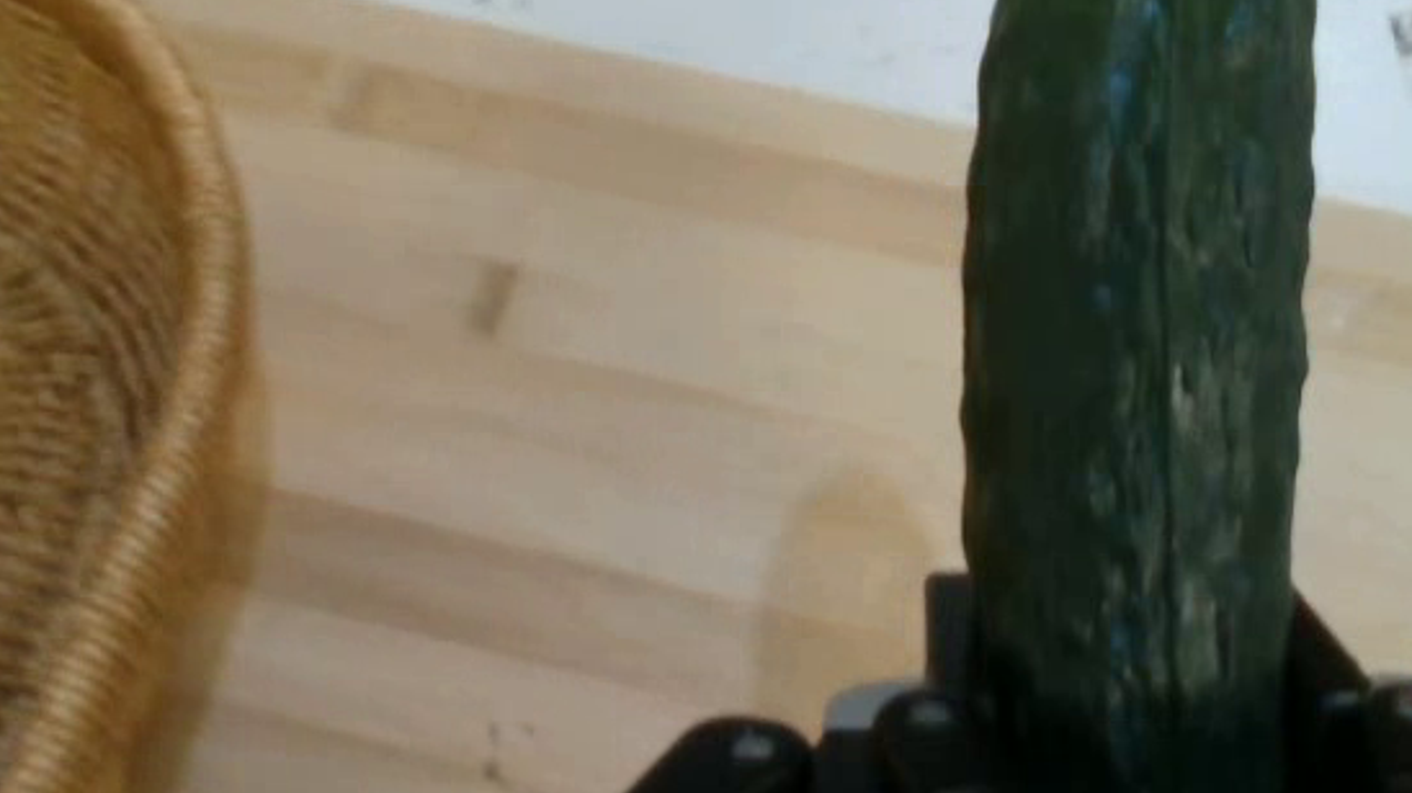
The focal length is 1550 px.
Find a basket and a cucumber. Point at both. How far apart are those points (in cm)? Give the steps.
Basket: at (119, 217), depth ≈ 35.9 cm
Cucumber: at (1140, 186), depth ≈ 14.0 cm
Gap in the image plane ≈ 19.0 cm
Depth gap = 35.9 - 14.0 = 21.9 cm
Straight-line distance = sqrt(gap in the image plane^2 + depth gap^2) = sqrt(19.0^2 + 21.9^2) = 29.0 cm
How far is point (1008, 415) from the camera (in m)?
0.149
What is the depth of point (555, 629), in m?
0.340
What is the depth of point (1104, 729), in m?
0.146
